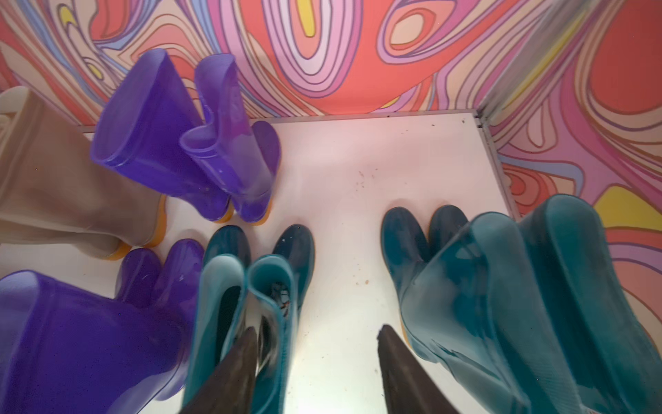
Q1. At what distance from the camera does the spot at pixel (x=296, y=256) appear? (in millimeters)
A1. About 427 mm from the camera.

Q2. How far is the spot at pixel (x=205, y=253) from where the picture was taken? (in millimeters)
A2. 445 mm.

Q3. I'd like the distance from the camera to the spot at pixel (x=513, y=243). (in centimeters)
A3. The spot at pixel (x=513, y=243) sits about 19.8 cm away.

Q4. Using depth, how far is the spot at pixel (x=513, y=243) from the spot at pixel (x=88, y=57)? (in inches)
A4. Around 30.9 in, point to point.

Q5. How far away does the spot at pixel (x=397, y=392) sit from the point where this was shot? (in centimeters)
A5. I'd say 7.6 cm.

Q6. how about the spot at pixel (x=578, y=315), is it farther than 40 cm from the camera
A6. no

